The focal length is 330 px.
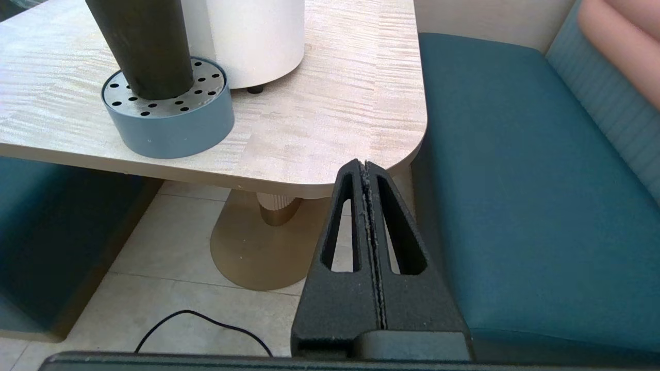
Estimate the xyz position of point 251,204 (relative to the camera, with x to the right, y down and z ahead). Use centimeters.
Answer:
(-28.9, 6.3, 120.3)

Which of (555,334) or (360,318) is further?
(555,334)

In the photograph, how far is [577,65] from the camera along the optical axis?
3.494 ft

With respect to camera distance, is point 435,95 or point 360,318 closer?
point 360,318

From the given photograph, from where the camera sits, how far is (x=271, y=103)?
0.403 meters

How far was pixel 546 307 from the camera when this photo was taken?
525 mm

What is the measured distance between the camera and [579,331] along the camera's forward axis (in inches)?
20.15

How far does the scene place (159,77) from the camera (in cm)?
31.0

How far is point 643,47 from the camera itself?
0.818 m

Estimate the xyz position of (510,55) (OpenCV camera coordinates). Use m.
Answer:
(0.598, -0.441, 1.104)

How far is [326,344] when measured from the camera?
2.53 inches

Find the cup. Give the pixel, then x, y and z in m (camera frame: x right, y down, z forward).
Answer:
(142, 46), at (-0.164, -0.122, 0.285)

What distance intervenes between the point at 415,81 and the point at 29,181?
806mm

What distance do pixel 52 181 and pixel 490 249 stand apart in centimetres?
91.3

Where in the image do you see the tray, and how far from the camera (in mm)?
(167, 115), 305 mm

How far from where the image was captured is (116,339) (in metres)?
0.866

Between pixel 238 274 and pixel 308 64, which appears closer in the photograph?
pixel 308 64

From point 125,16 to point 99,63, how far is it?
25.9 centimetres

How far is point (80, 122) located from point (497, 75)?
1061 mm
